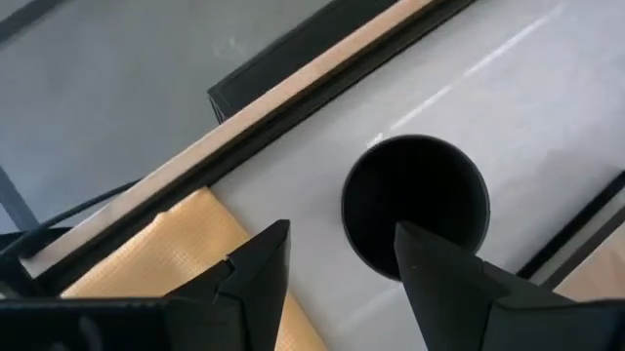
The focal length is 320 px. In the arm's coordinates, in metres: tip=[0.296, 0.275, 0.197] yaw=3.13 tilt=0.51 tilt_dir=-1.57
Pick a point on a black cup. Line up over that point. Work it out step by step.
Black cup: pixel (439, 180)
Spot straight below the gripper: (327, 231)
Error right in the picture ≈ 0.072 m
Error up in the picture ≈ 0.034 m
Picture right, in the arm's axes = (cos(yaw), sin(yaw)) = (cos(3.13), sin(3.13)) = (-1.000, 0.012)
Picture up, in the arm's axes = (-sin(yaw), cos(yaw)) = (-0.012, -1.000)
Move = error right × picture right + error up × picture up = 0.072 × (-1.000, 0.012) + 0.034 × (-0.012, -1.000) = (-0.072, -0.033) m
New position = tip + move = (0.296, 0.275) + (-0.072, -0.033) = (0.224, 0.242) m
Length of the move = √((-0.072)² + (-0.033)²) = 0.079 m
Already lined up (within 0.02 m)? 0.079 ≥ 0.02, so no
